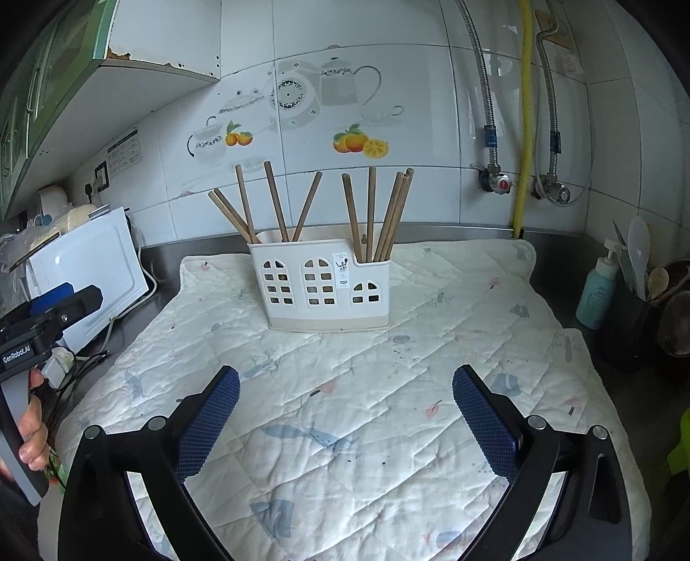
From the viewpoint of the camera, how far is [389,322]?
40.1cm

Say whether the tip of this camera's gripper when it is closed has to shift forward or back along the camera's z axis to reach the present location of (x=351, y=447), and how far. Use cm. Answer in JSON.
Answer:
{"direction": "forward", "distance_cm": 9.7}

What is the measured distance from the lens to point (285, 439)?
0.238 m

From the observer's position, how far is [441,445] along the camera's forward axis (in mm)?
214

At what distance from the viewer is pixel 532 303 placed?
398mm

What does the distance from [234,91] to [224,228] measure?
1.026 feet

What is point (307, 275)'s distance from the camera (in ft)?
1.163

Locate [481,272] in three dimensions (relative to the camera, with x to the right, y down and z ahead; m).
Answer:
(0.266, -0.041, 0.468)

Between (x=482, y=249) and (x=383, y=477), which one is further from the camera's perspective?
(x=482, y=249)

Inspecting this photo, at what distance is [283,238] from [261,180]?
9.34 inches

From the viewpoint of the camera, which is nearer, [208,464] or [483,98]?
[208,464]

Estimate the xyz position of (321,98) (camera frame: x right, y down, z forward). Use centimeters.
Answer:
(-4.2, -35.7, 39.0)

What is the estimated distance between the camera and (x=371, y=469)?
0.203m

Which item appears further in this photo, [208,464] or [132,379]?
[132,379]

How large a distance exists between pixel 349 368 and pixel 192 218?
512 millimetres

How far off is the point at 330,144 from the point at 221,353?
1.325 feet

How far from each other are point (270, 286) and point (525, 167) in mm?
495

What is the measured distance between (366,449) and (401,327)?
20.4cm

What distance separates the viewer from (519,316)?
37.2 centimetres

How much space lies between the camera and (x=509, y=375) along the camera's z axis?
0.272m

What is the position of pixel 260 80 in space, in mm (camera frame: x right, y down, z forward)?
(-164, -416, 377)

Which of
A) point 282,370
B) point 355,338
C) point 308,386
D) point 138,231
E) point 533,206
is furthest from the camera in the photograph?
point 138,231

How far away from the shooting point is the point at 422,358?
327 mm

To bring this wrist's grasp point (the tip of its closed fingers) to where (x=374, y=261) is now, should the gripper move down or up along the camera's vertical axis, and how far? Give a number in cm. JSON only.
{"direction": "up", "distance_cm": 7.9}

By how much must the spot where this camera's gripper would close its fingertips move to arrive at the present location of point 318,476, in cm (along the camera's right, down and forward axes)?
(-2.4, 13.1, 7.2)

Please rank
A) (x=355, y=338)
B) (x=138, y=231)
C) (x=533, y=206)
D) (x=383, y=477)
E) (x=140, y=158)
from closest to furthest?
1. (x=383, y=477)
2. (x=355, y=338)
3. (x=533, y=206)
4. (x=140, y=158)
5. (x=138, y=231)

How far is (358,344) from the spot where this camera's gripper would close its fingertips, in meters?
0.239
